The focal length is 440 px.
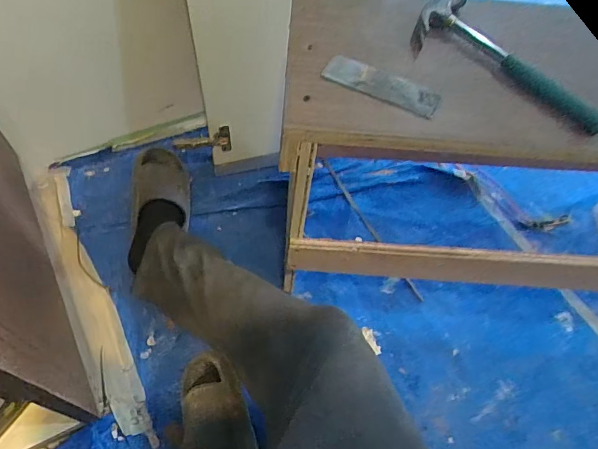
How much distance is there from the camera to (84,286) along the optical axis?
81.0 centimetres

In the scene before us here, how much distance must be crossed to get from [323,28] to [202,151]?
51.2 centimetres

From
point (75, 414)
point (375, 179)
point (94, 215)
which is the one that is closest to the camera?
point (75, 414)

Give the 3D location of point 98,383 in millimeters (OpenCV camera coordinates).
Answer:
(-342, 271, 720)

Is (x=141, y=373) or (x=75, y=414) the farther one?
(x=141, y=373)

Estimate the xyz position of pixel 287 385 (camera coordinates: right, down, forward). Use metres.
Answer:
(-0.013, 0.186, 0.502)

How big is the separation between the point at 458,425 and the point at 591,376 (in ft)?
0.819

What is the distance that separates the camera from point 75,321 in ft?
2.548

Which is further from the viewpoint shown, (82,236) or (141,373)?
(82,236)

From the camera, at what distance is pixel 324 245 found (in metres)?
0.659

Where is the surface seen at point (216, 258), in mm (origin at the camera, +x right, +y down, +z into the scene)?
(-130, 55, 693)

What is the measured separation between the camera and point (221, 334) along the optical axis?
0.621 metres

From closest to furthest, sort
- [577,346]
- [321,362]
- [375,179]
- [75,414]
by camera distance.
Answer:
[321,362] → [75,414] → [577,346] → [375,179]

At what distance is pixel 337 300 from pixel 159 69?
59.1 cm

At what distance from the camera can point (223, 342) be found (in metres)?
0.616

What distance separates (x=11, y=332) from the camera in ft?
1.407

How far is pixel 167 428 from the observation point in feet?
2.250

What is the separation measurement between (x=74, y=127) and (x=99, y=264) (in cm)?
29.9

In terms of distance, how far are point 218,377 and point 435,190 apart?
624 mm

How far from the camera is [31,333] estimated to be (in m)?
0.483

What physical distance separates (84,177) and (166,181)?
0.217 m

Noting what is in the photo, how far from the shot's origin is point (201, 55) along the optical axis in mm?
867

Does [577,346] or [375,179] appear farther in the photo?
[375,179]
